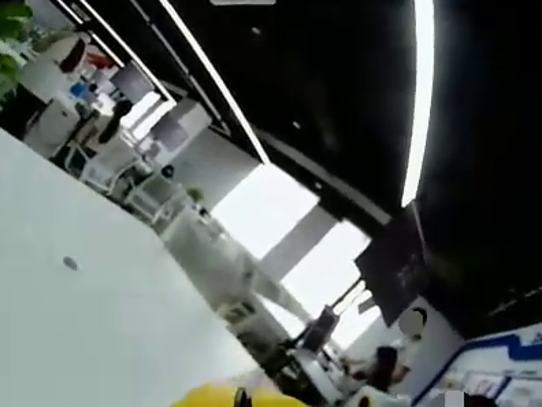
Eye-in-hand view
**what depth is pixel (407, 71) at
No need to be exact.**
The camera is 211 centimeters from pixel (407, 71).

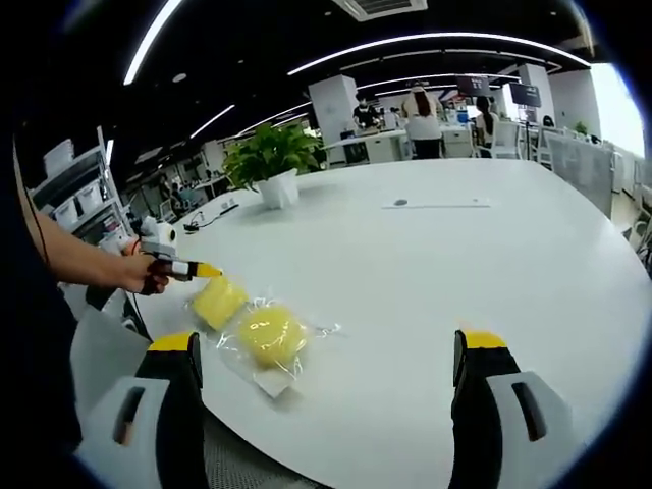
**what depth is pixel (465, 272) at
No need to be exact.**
The camera is 28 centimeters from pixel (465, 272).

